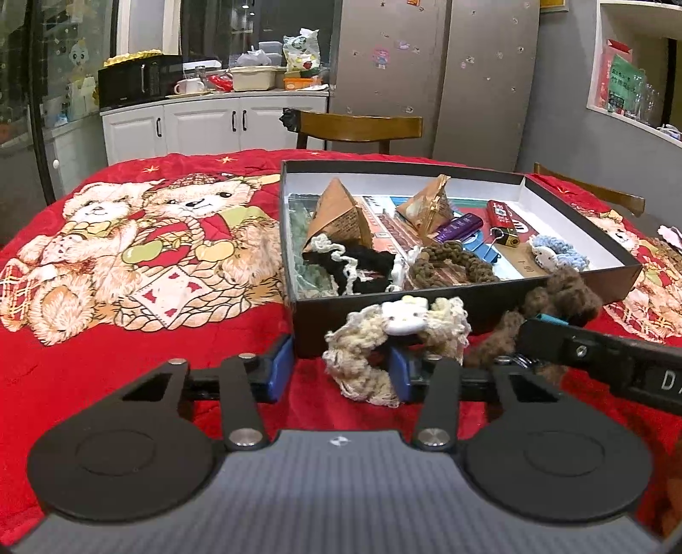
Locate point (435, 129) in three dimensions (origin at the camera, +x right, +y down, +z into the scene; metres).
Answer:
(0.401, -0.595, 1.235)

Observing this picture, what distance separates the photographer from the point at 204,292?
0.641 feet

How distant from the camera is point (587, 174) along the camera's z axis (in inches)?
37.41

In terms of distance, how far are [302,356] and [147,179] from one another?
0.359 m

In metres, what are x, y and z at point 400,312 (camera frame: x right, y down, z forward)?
(0.025, 0.019, 0.132)

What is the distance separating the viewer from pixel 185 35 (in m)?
1.489

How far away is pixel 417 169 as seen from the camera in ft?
1.103

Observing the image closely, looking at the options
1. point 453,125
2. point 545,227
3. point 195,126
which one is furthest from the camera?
point 195,126

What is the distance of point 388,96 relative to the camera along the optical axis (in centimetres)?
115.0

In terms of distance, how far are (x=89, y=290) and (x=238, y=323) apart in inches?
5.09

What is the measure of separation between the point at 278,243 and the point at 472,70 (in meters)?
1.316

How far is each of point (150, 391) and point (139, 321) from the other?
111 millimetres

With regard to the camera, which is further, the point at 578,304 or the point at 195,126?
the point at 195,126

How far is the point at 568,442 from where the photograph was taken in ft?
0.156

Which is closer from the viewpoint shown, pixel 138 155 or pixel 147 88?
pixel 147 88

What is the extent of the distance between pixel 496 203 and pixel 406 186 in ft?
0.338

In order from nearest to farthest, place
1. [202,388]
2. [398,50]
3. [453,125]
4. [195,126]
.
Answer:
[202,388], [398,50], [453,125], [195,126]

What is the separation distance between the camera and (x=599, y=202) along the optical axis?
448 mm

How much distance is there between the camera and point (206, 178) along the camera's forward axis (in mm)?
371

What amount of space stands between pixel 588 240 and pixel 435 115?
44.26 inches

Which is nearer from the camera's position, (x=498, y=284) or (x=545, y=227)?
(x=498, y=284)

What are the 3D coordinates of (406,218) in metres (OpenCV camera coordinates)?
(0.059, -0.046, 0.285)

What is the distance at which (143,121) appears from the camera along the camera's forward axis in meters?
1.376
